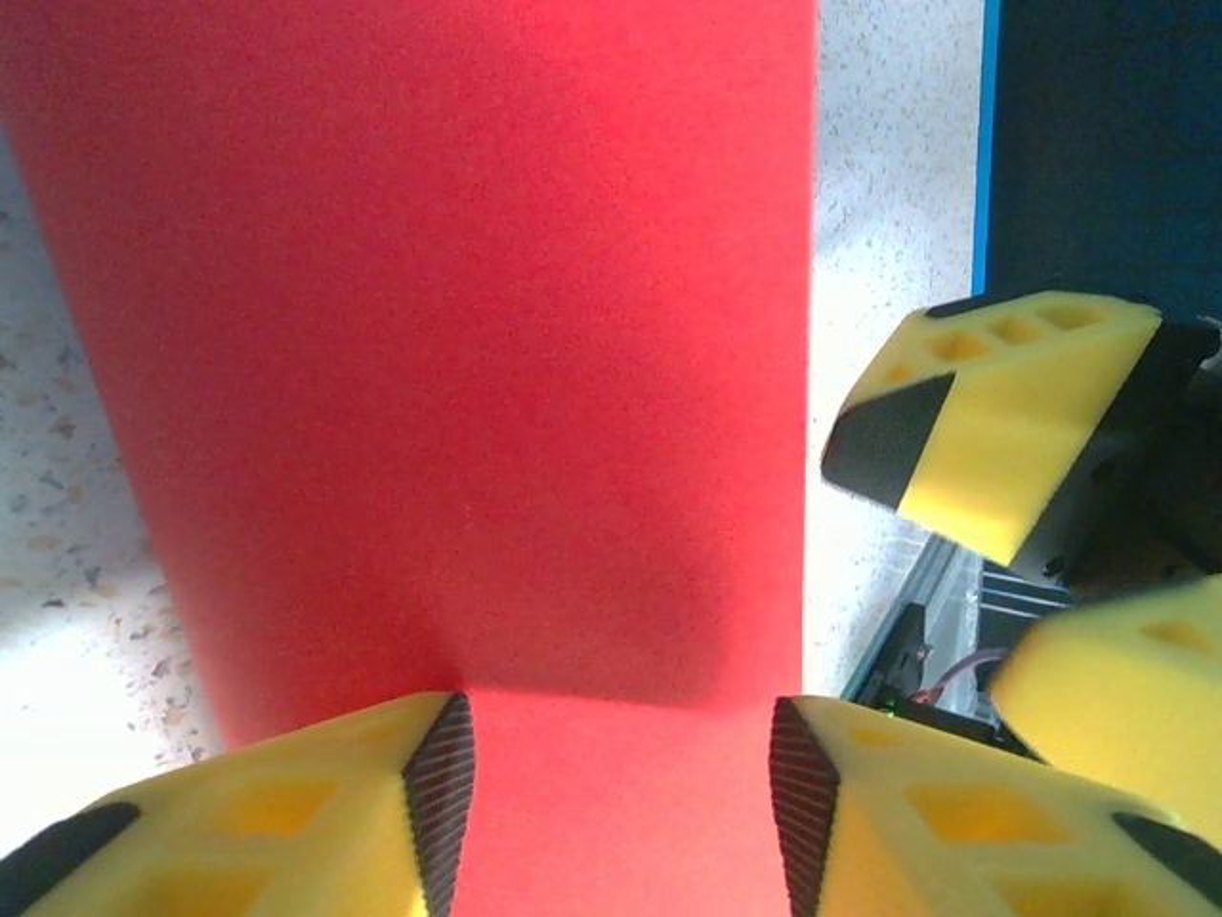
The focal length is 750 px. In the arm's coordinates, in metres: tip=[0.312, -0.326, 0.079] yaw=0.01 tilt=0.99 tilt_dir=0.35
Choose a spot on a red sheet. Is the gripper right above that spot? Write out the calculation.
Red sheet: pixel (354, 342)
Where the gripper would land: (589, 718)
Offset right in the picture ≈ -0.019 m
Offset up in the picture ≈ 0.048 m
Picture right, in the arm's axes = (cos(yaw), sin(yaw)) = (cos(0.01), sin(0.01)) = (1.000, 0.010)
Picture up, in the arm's axes = (-sin(yaw), cos(yaw)) = (-0.010, 1.000)
Move = offset right × picture right + offset up × picture up = -0.019 × (1.000, 0.010) + 0.048 × (-0.010, 1.000) = (-0.019, 0.048) m
Target = tip + move = (0.312, -0.326) + (-0.019, 0.048) = (0.293, -0.278) m
Length of the move = √((-0.019)² + 0.048²) = 0.052 m
Lined up (within 0.02 m)? 0.052 ≥ 0.02, so no
